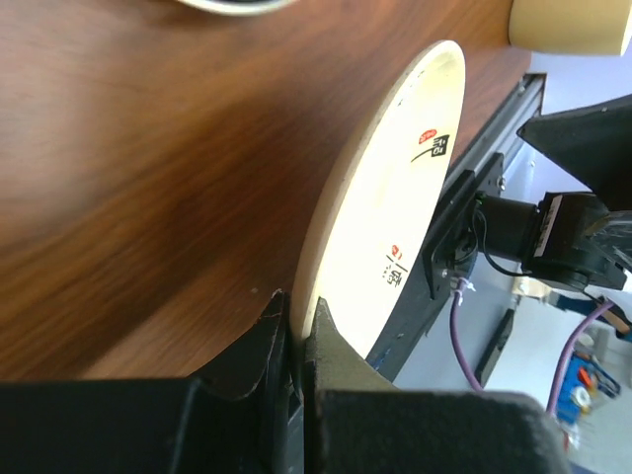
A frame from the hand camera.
Query: From the viewpoint of this shot, is the spot at pixel (92,405) under 7 cm away?
[A] No
[B] Yes
Result: [B]
Query: ok so the spot at pixel (123,276) and the spot at pixel (492,213), which one is further away from the camera in this shot
[A] the spot at pixel (123,276)
[B] the spot at pixel (492,213)
Result: [B]
Query: How far into the scene is the spot at pixel (393,321), counting from the camera?
[A] 72 cm
[B] 34 cm
[C] 16 cm
Result: [B]
Query: What's the distance to the spot at pixel (250,283) from the camera position?
[A] 9 cm
[B] 19 cm
Result: [B]
Query: what is distance of the spot at pixel (279,208) to the camera
[A] 20 cm
[B] 42 cm
[C] 9 cm
[D] 4 cm
Result: [A]
Query: Work out how far the spot at pixel (203,273) is from the camera's viewpoint.
[A] 24 cm
[B] 34 cm
[C] 17 cm
[D] 48 cm
Result: [C]
Query: Distance from the spot at pixel (279,208) to the spot at pixel (492,213)?
[A] 28 cm
[B] 49 cm
Result: [A]
